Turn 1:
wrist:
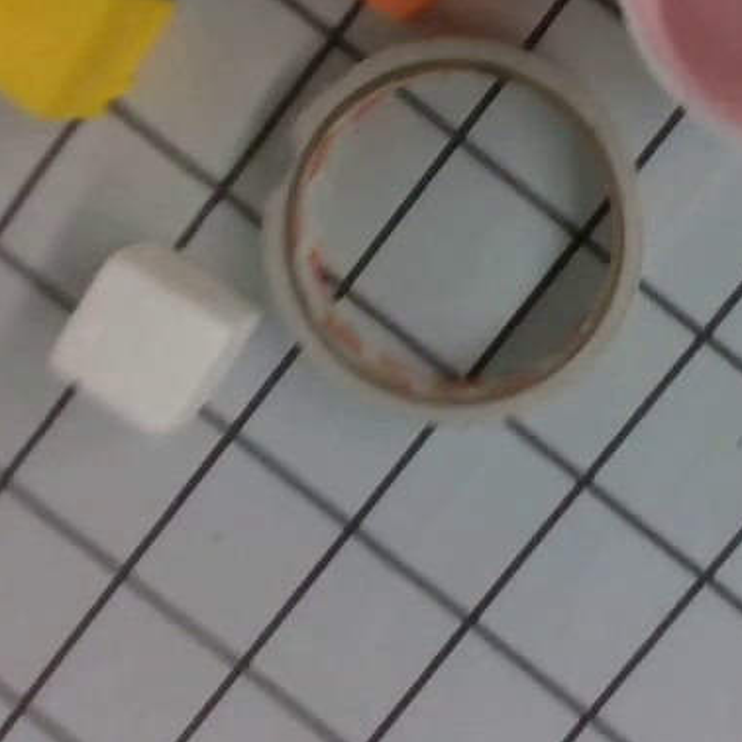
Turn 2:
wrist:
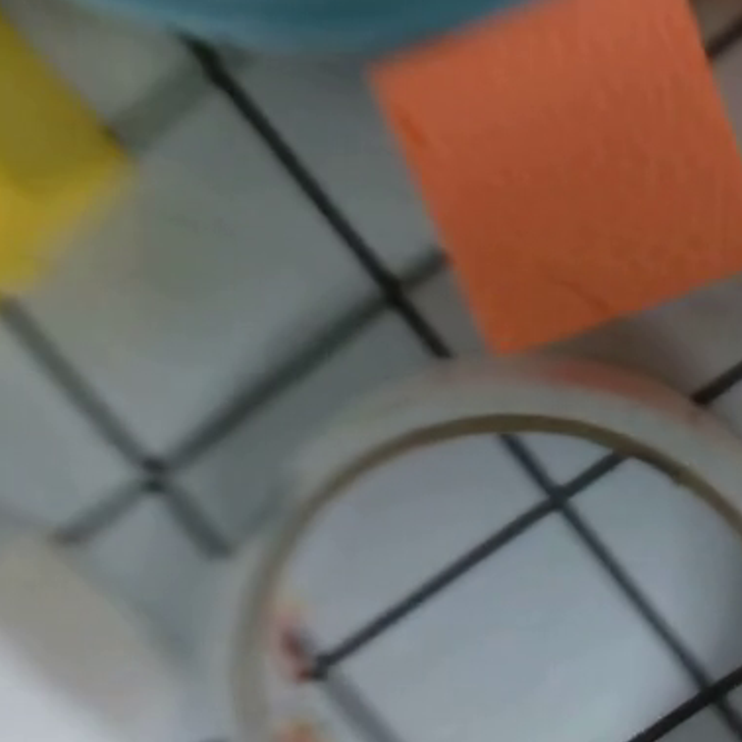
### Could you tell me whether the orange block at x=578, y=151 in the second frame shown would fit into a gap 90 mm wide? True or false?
True.

